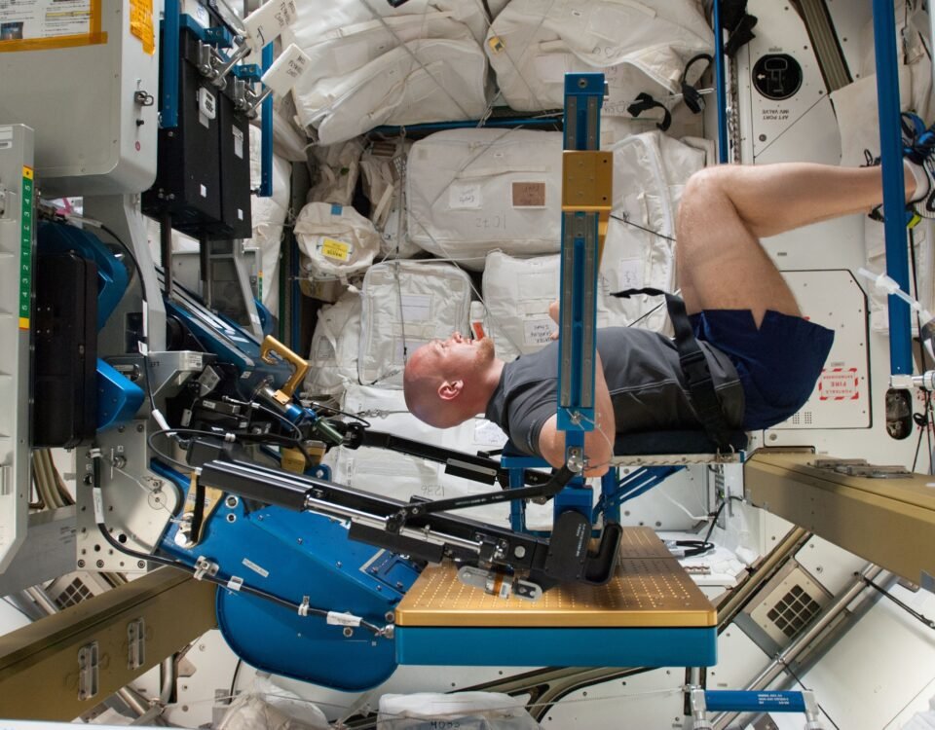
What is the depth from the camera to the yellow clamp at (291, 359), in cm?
265.8
